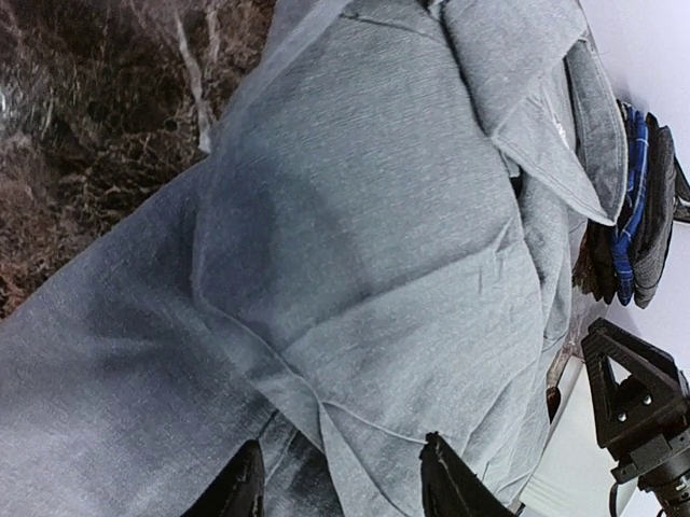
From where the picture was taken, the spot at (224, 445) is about 12.4 cm away.
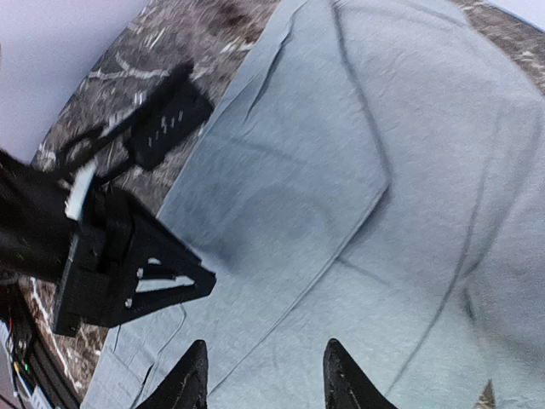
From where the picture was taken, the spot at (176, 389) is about 6.2 cm away.
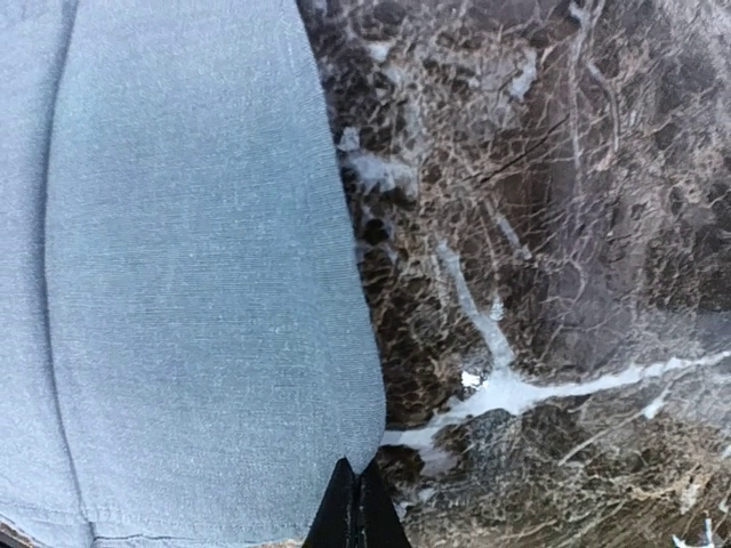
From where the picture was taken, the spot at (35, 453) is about 9.5 cm away.
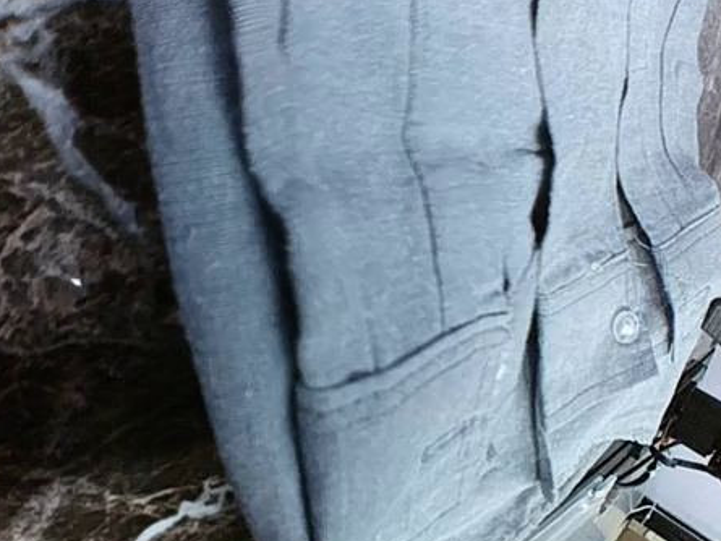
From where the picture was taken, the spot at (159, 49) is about 6.9 cm away.
